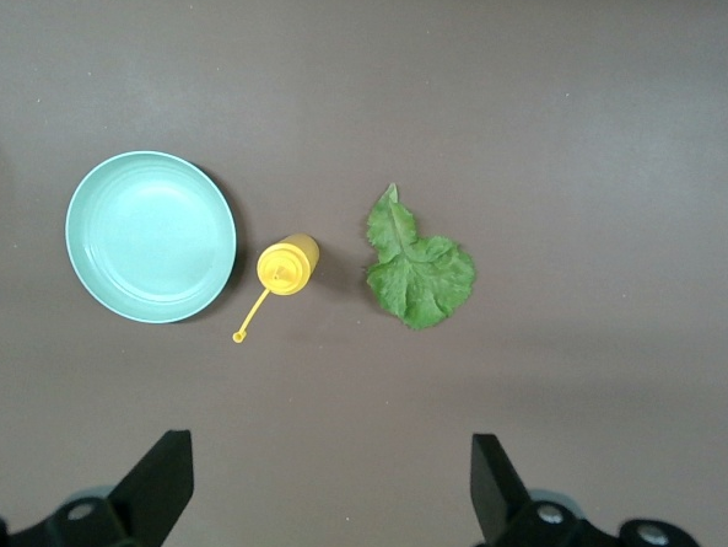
The distance between the lens and the leaf located at 418,269 is 56 centimeters.
By my estimate, the point at 467,202 is 55 centimeters from the camera.
Going straight from the leaf located at 418,269 to the point at 52,467 covers 55 centimeters.
From where the picture was taken, the point at 211,298 is about 56 centimeters away.
